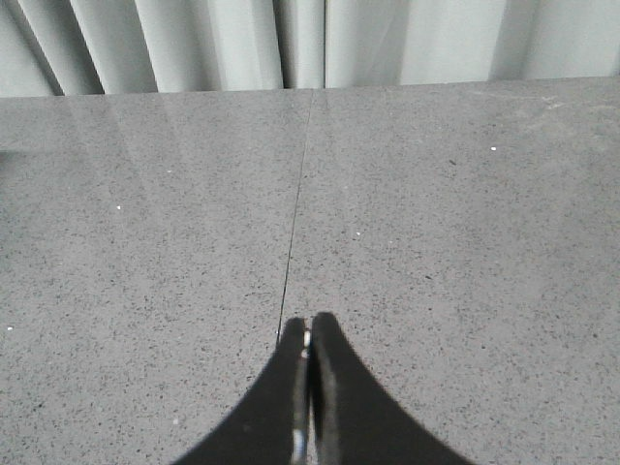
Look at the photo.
How far away from the viewer does the surface at (602, 369) sit? I need it in centimeters. Tell me briefly. -> About 33.7 centimeters from the camera.
Q: distance between the surface at (406, 433) and the surface at (248, 239)? I need it in centimeters. Tell me briefly. -> About 40.1 centimeters apart.
Tell me the distance from the camera to the surface at (27, 276). I need it in centimeters. Tell me briefly. -> Depth: 44.5 centimeters.
Roughly how far is the surface at (480, 33) from the surface at (179, 438) in the actual scene? I need it in centimeters. Tell me briefly. -> Straight line: 59.0 centimeters.
